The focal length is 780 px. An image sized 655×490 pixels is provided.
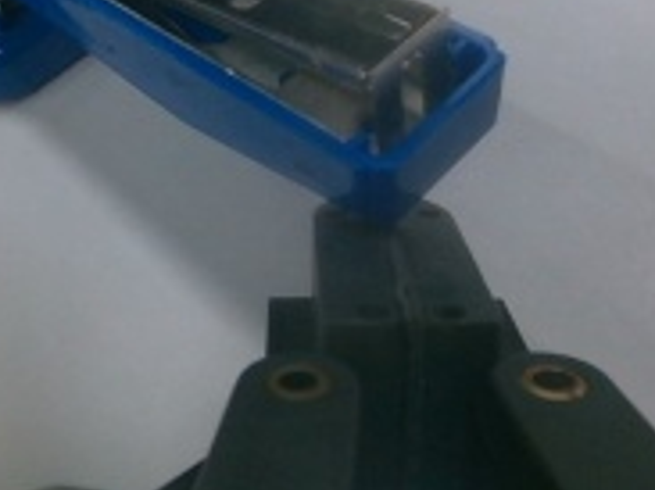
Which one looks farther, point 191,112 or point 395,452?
point 191,112

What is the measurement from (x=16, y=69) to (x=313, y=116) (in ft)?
0.262

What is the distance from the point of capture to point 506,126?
0.468 feet

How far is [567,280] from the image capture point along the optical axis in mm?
127

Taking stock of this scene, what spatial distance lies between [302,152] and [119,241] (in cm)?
5.6

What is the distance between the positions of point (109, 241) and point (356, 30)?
0.065m

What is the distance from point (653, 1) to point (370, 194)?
0.105m

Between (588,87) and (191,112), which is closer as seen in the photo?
(191,112)

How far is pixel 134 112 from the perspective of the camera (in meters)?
0.144

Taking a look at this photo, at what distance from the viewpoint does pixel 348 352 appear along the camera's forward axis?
0.253 ft

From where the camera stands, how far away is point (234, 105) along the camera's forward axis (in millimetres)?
87

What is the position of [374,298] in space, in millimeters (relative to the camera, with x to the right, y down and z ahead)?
(5, 5, 81)

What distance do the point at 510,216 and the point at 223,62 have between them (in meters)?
0.063

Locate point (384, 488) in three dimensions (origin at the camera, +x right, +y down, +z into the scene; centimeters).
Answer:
(0.6, 2.4, 7.8)

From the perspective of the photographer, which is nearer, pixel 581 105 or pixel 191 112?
pixel 191 112

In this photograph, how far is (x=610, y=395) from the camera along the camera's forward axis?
0.069m

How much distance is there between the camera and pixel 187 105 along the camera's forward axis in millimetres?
102

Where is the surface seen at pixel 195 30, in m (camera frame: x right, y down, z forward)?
(-0.016, -0.026, 0.093)

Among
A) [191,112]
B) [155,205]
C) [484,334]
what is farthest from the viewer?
[155,205]

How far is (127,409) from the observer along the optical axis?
0.382 feet

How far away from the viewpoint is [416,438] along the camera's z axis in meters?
0.078

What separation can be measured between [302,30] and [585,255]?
0.067m

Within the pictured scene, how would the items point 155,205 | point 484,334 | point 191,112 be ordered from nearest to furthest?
point 484,334
point 191,112
point 155,205
